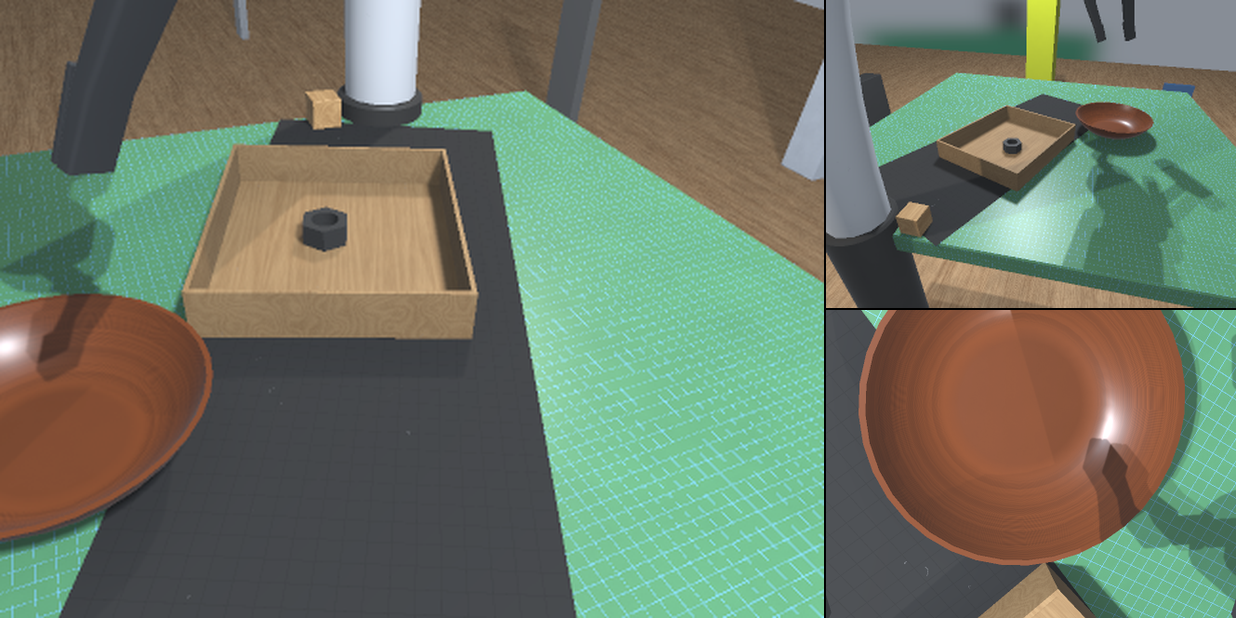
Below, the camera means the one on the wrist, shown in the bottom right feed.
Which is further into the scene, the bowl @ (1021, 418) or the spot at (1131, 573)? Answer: Farther: the spot at (1131, 573)
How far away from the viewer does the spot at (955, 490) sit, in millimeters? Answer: Estimated at 279 millimeters.
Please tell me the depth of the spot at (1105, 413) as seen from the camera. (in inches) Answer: Depth: 11.5 inches.
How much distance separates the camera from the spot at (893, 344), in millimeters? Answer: The depth is 241 millimeters.
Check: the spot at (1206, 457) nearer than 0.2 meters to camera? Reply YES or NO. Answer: NO
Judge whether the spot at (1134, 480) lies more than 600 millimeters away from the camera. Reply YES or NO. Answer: NO
